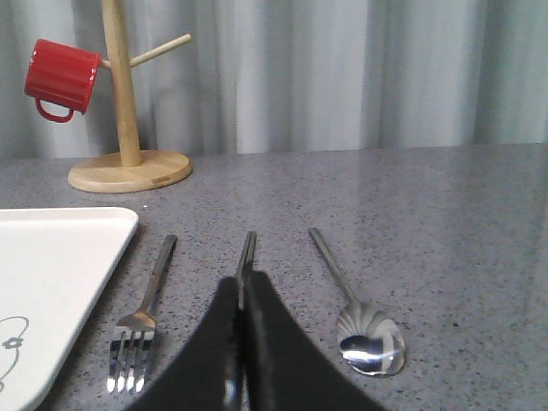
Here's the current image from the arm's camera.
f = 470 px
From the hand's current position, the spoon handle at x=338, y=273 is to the right.
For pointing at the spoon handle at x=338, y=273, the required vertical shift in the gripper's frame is down.
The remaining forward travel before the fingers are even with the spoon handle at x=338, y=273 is 20.3 cm.
